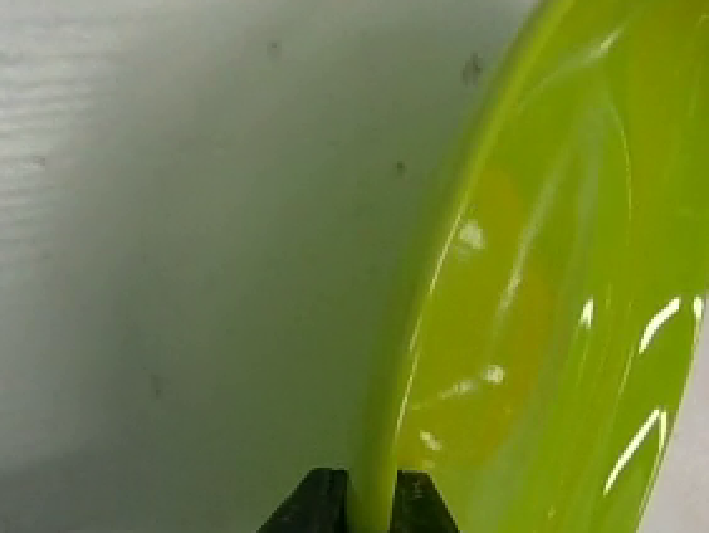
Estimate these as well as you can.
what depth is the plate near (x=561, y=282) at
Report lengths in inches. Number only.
7.8
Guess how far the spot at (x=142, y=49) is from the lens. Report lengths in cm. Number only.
15.3
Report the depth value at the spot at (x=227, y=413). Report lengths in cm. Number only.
16.5
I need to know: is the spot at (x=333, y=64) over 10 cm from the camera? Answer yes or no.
Yes.
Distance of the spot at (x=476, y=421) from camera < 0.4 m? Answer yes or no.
Yes.
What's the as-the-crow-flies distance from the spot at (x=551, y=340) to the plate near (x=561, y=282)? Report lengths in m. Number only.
0.012
